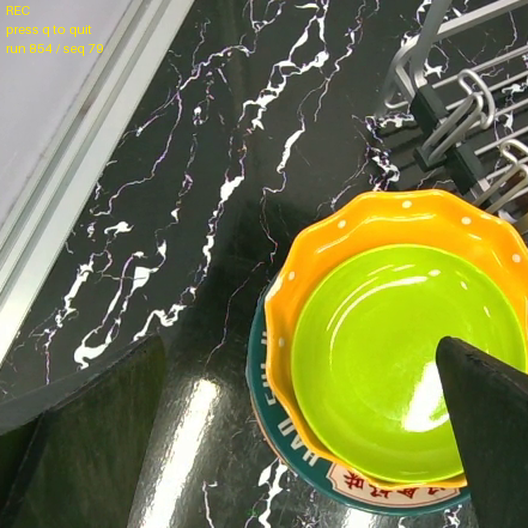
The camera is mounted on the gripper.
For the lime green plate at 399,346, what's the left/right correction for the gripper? Right by 0.058 m.
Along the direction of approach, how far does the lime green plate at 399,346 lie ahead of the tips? 0.084 m.
